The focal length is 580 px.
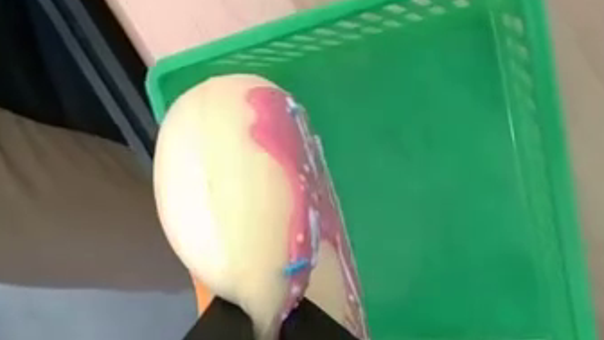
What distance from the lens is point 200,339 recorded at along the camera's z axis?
79mm

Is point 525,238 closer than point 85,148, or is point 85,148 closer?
point 525,238

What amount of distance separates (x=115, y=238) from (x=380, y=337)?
1.183 feet

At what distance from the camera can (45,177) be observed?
52.9 cm

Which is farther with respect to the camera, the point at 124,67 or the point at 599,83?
the point at 124,67

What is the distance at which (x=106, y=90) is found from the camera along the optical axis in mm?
249

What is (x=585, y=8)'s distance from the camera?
18.7cm

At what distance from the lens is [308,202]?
10.2cm

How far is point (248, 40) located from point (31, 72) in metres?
0.472

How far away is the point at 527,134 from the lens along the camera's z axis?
0.643 ft

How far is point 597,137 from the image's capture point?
0.196m

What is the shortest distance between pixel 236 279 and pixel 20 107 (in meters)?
0.550

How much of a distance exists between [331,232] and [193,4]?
0.485ft

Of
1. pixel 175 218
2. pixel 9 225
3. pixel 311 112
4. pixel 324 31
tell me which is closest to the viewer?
pixel 175 218

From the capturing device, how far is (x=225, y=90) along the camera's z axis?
4.11 inches

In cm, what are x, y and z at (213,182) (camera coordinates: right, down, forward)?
(-1.5, 0.2, 9.5)

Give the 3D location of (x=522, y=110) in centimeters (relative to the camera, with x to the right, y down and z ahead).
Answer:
(6.7, -1.8, 19.6)

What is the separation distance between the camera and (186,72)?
0.167m

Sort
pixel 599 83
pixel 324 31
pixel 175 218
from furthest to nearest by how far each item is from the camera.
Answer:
pixel 599 83
pixel 324 31
pixel 175 218

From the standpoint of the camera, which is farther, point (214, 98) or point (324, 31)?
point (324, 31)

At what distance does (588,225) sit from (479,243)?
0.110ft

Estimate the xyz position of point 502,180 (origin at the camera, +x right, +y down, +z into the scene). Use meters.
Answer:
(0.066, 0.004, 0.209)
